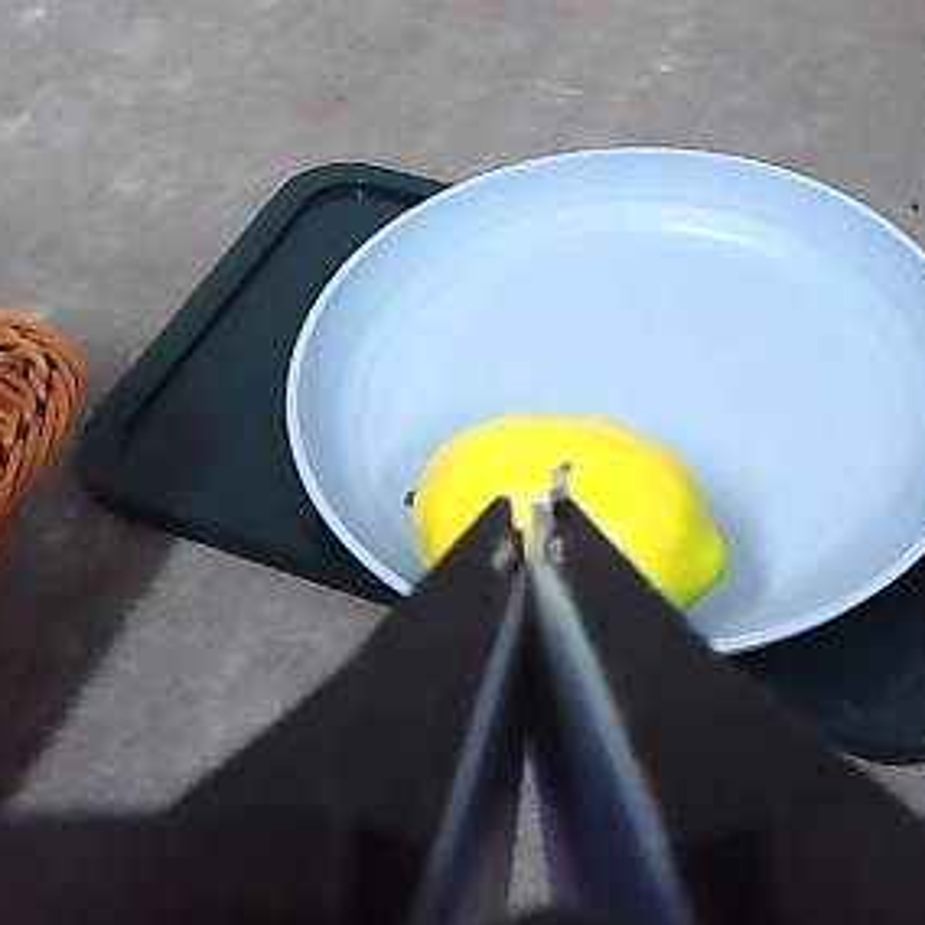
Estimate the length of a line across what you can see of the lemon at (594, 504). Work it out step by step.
True span ≈ 7.4 cm
Opposite edges: (422, 475), (717, 525)
Apparent span = sqrt((717 - 422)^2 + (525 - 475)^2) = 299 px
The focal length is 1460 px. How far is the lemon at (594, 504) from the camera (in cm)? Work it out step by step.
Distance = focal length * true span / apparent span = 1460 * 7.4 / 299 = 36.1 cm
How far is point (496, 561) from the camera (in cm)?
11.3
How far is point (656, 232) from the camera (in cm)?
48.3
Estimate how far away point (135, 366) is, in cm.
47.6
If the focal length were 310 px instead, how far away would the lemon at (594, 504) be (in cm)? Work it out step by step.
Distance = focal length * true span / apparent span = 310 * 7.4 / 299 = 7.7 cm
